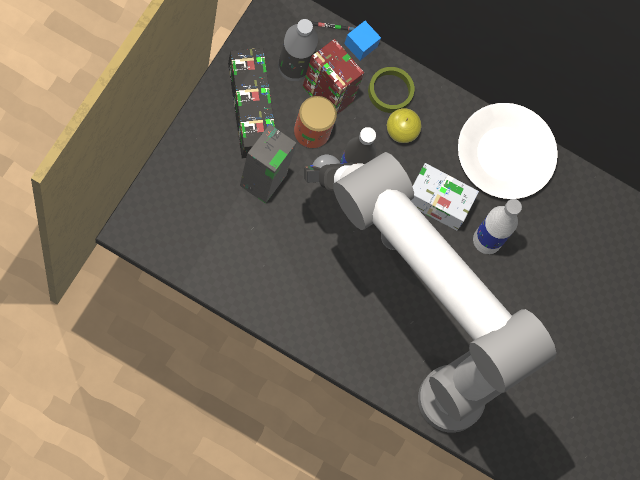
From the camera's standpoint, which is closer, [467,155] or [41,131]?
[467,155]

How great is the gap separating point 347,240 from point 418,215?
46.1 centimetres

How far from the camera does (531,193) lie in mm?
3346

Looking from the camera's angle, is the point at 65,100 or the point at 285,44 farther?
the point at 65,100

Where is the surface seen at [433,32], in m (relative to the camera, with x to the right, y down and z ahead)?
(0.276, -0.505, 4.013)

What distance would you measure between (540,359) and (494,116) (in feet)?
2.665

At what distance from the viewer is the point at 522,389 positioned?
3.257m

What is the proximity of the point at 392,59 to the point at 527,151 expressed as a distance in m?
0.338

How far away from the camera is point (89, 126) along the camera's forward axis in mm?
3179

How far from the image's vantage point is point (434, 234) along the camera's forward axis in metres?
2.832

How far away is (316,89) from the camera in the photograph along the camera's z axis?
3.318 metres

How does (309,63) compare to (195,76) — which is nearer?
(309,63)

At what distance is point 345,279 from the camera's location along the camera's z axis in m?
3.276

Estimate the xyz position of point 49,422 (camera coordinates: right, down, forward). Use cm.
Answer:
(-63.7, 43.0, 388.1)

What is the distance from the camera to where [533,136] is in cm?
339.9

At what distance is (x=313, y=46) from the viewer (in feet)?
10.629

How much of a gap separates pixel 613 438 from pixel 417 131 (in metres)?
0.724
